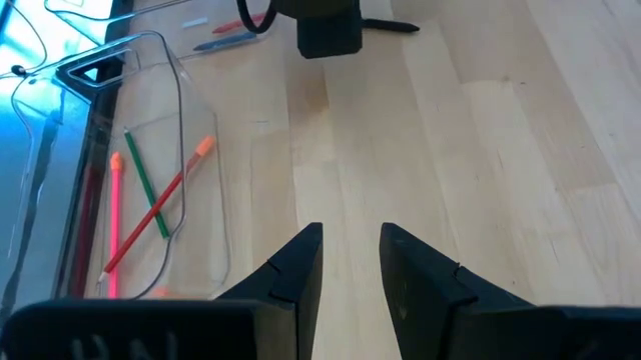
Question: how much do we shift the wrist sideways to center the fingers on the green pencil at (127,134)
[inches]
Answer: Left by 10.2 in.

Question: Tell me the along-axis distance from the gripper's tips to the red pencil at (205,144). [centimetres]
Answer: 27.2 cm.

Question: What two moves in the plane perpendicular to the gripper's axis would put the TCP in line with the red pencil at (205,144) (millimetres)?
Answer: Left by 148 mm and down by 31 mm.

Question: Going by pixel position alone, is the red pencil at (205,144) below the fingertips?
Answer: No.

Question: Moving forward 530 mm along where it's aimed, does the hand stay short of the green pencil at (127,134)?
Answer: No.

